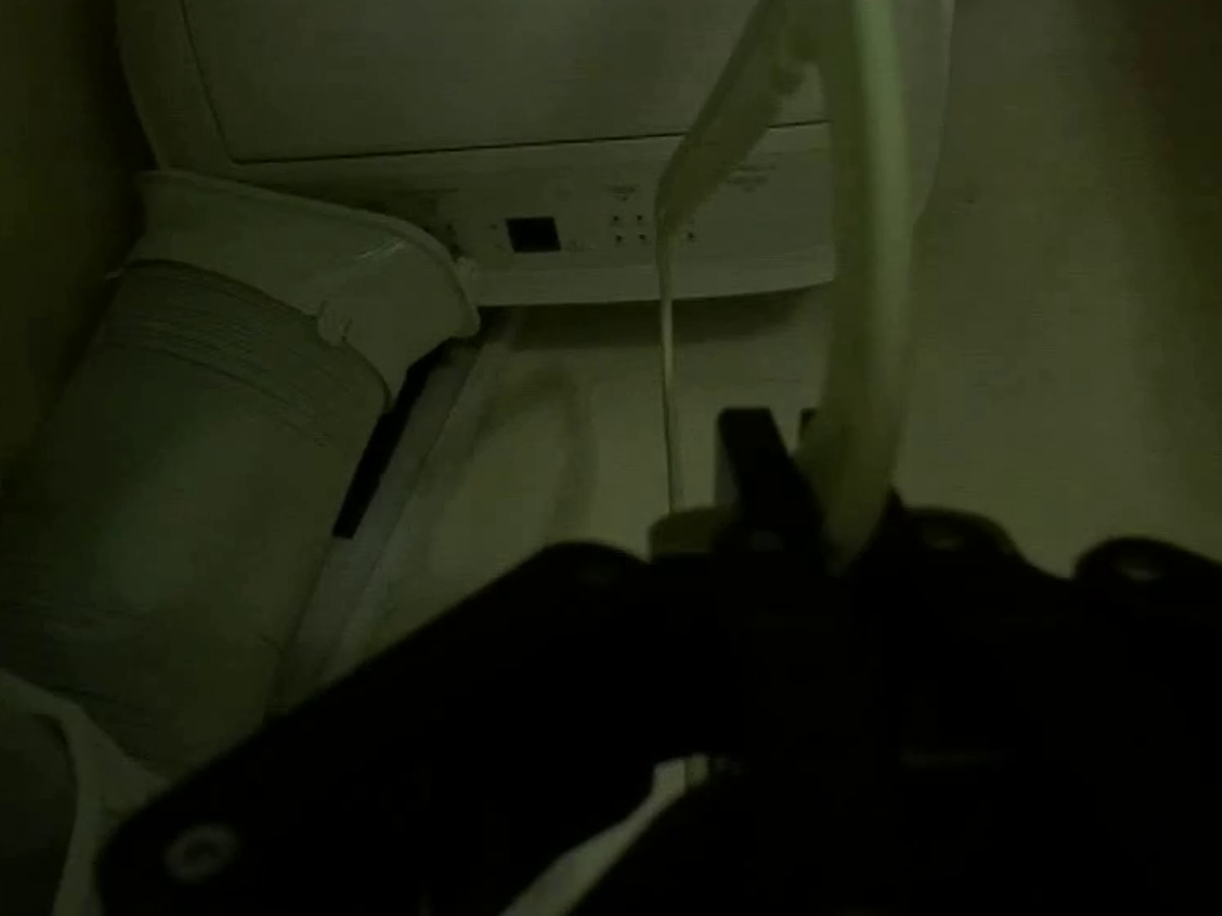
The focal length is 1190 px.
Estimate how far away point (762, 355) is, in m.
0.722
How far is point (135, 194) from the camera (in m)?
0.694
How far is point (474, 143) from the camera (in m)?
0.592
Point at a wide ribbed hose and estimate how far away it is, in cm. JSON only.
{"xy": [183, 446], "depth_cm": 55.7}
